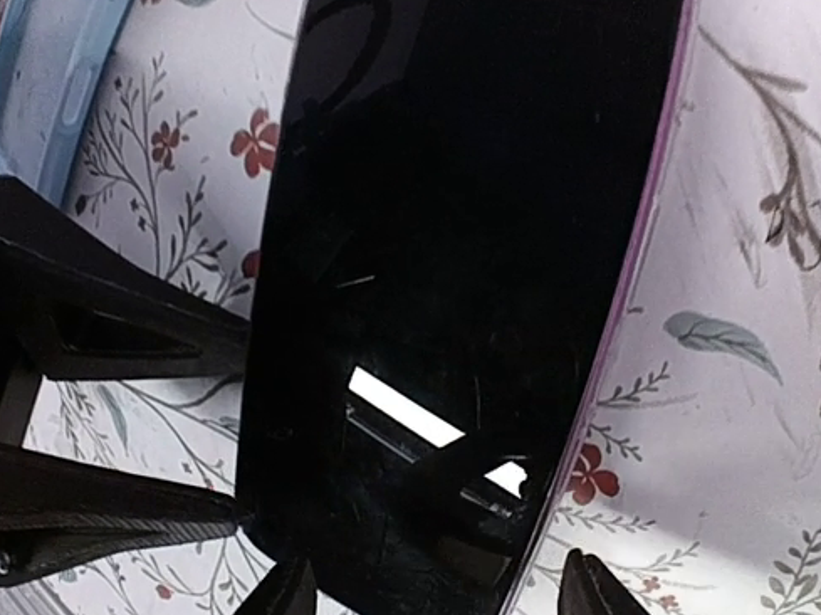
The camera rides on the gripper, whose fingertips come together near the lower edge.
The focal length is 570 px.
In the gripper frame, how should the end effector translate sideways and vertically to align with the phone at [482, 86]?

Go 0.008 m right and 0.080 m up.

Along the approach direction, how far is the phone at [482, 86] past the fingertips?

Looks like 0.031 m.

